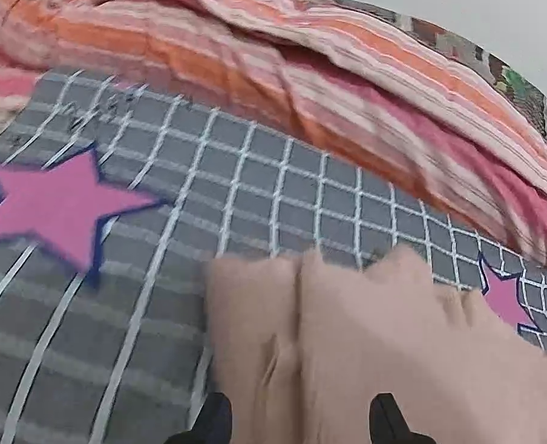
Which sits in front relative to the camera, point (415, 101) or point (432, 307)?
Point (432, 307)
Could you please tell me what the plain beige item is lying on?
It is lying on a grey checked fabric with pink stars.
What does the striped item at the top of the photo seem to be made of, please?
Fabric
the depth at point (388, 40)? Roughly is fine.
0.43m
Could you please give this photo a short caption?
Beige cloth on a star-patterned bedspread
Does the grey checked bedspread located at (4, 372) lie farther from the camera than point (455, 299)?
Nope
